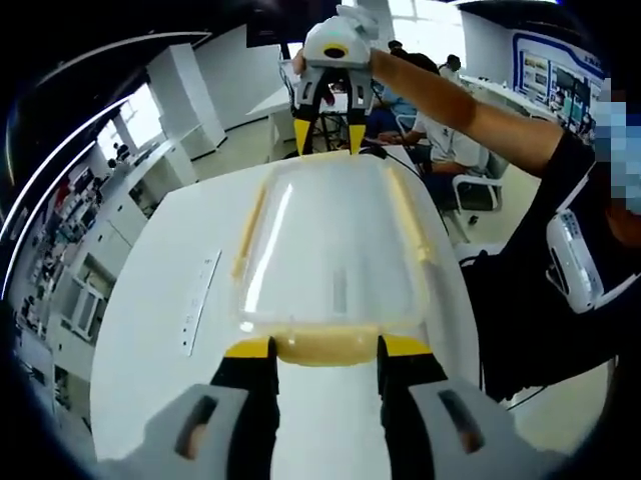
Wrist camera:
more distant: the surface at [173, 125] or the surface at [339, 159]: The surface at [173, 125]
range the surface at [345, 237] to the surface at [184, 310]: 19 in
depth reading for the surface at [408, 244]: 7 in
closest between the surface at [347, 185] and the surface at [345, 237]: The surface at [345, 237]
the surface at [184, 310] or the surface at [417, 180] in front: The surface at [184, 310]
